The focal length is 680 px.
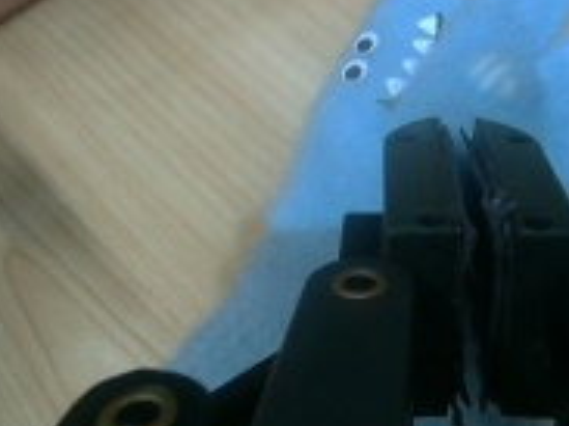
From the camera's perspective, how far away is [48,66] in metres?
0.24

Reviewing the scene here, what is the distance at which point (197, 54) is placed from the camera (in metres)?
0.23

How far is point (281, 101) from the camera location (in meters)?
0.22

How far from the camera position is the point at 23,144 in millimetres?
228

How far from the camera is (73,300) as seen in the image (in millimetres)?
200

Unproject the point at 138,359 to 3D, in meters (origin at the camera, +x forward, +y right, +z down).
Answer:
(0.189, -0.037, 0.038)

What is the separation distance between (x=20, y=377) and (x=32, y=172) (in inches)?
2.48

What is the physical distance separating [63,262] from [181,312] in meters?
0.04

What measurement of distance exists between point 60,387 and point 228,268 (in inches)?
2.02

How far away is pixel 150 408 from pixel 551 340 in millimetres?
43

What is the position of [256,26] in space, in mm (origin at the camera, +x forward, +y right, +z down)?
(233, -9, -65)

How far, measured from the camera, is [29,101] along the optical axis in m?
0.24

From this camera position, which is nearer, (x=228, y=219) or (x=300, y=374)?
(x=300, y=374)

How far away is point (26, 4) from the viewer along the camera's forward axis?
0.25m

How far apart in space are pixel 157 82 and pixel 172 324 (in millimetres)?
83

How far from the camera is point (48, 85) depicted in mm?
237

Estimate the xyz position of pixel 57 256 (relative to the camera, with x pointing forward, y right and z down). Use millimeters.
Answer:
(207, -64, 12)

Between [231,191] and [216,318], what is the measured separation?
0.04 metres

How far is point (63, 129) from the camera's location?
0.747 ft
